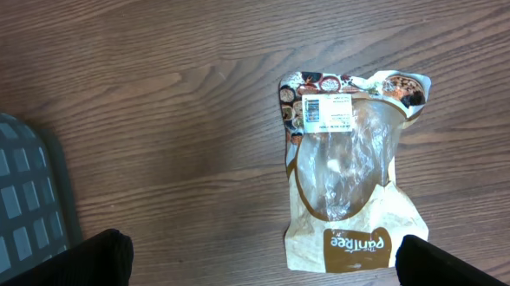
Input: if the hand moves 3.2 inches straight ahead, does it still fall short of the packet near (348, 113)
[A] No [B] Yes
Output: B
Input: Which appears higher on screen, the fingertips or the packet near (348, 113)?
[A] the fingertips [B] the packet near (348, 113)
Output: B
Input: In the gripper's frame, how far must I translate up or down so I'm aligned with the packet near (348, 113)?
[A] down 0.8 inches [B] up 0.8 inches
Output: A
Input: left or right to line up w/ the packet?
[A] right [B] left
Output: A
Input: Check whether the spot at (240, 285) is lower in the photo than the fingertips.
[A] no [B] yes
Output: B
